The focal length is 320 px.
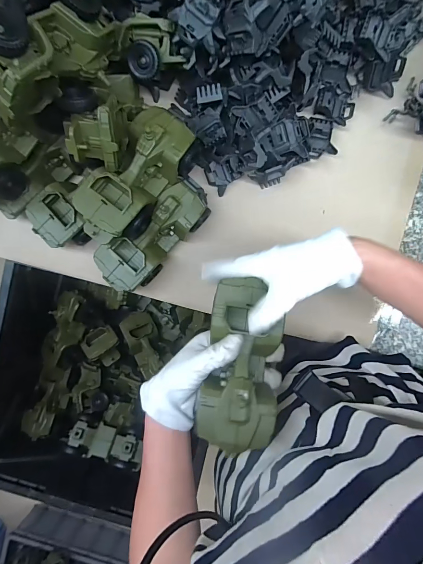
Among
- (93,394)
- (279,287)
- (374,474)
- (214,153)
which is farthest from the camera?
(93,394)

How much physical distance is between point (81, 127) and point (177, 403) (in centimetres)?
33.4

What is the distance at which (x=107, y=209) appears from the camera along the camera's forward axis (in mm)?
391

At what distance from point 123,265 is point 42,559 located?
3.913 ft

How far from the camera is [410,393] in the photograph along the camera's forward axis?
35.8 centimetres

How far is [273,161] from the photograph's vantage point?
44.9cm

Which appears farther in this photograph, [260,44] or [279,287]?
[260,44]

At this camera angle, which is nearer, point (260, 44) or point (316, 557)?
point (316, 557)

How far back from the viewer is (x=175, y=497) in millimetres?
341

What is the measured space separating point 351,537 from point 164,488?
0.725 feet

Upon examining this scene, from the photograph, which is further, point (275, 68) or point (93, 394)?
point (93, 394)

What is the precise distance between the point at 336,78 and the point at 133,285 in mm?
430

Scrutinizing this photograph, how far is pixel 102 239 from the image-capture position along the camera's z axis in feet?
1.405

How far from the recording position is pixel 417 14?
467 millimetres

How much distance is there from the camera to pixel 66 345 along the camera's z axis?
705 millimetres

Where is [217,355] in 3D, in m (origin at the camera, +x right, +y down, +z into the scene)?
(0.007, 0.077, 0.333)

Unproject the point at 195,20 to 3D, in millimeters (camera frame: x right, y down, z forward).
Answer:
(-19, -315, 384)

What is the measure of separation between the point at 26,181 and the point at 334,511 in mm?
515

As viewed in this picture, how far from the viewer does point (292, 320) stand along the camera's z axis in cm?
50.1

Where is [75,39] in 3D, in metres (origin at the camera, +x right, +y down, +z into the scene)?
(-0.153, -0.274, 0.359)

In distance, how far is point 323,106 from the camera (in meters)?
0.469

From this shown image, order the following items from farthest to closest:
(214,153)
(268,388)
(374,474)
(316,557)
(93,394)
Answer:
(93,394), (214,153), (268,388), (374,474), (316,557)

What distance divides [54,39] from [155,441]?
18.14 inches
